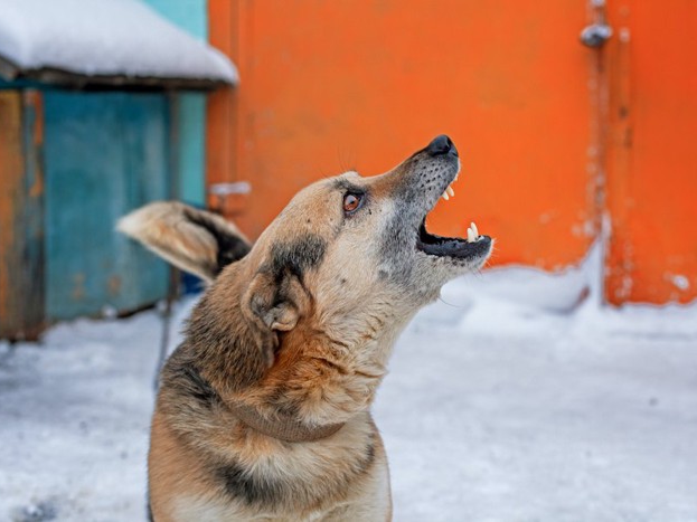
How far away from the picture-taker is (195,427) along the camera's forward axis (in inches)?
110

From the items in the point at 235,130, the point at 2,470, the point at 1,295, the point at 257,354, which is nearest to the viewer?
the point at 257,354

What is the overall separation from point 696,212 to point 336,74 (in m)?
2.90

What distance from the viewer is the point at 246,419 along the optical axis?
2718 mm

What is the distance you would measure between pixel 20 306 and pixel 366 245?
4.25 m

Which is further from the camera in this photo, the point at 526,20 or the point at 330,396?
the point at 526,20

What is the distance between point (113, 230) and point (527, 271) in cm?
319

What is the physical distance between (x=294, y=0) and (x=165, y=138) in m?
1.55

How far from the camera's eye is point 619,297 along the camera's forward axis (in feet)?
22.6

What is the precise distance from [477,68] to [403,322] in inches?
176

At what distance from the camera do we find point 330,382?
9.03 ft

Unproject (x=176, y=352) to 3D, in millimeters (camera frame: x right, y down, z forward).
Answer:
(-562, 299, 3056)

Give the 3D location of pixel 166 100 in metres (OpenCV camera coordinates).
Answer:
(-1.50, -1.32, 7.69)

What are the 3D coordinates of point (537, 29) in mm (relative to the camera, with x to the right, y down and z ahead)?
(1377, -1687, 6783)

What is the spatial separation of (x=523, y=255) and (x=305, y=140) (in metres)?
1.94

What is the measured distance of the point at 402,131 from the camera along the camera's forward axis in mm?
7170

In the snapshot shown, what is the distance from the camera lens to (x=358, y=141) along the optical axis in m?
7.30

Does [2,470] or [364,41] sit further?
[364,41]

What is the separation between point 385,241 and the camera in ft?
9.43

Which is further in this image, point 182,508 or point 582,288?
point 582,288

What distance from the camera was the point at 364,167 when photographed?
7245 mm

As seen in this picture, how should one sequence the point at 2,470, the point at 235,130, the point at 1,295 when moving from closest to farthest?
1. the point at 2,470
2. the point at 1,295
3. the point at 235,130

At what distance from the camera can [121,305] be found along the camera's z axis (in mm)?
7374
